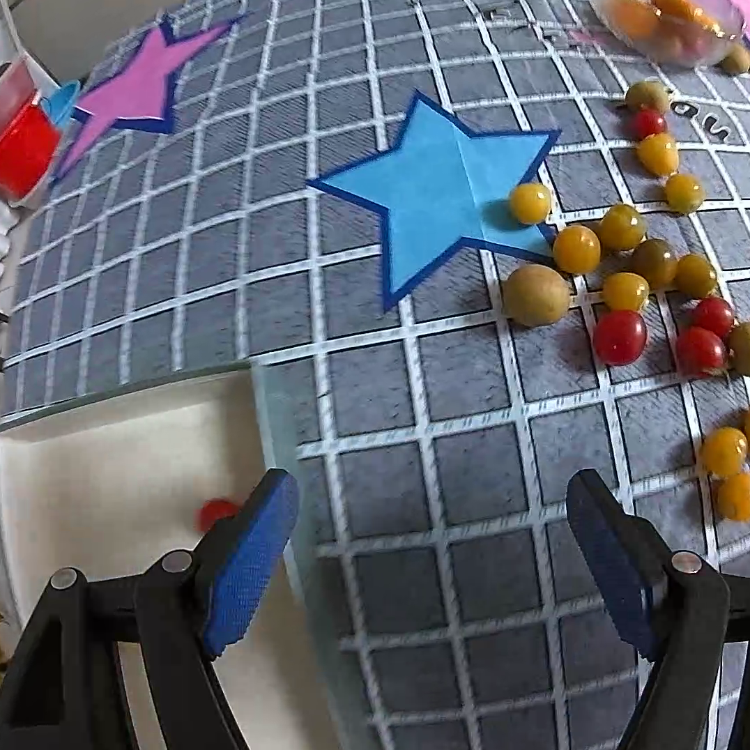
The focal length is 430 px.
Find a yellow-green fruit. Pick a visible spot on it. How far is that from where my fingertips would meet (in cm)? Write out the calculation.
Where the fingertips would meet: at (430, 470), depth: about 13.1 cm
Yellow-green fruit: at (537, 295), depth: about 15.9 cm
Ahead = object depth - fingertip depth = 15.9 - 13.1 = 2.8 cm
Right of the fingertips: about 4.1 cm
Down from the fingertips: about -5.9 cm
Total distance = sqrt(ahead^2 + right^2 + down^2) = sqrt(2.8^2 + 4.1^2 + (-5.9)^2) = 7.7 cm
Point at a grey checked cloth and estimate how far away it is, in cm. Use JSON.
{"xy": [483, 666], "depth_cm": 14.4}
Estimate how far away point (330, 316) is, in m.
0.186
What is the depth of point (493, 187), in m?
0.197
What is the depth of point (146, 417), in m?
0.178
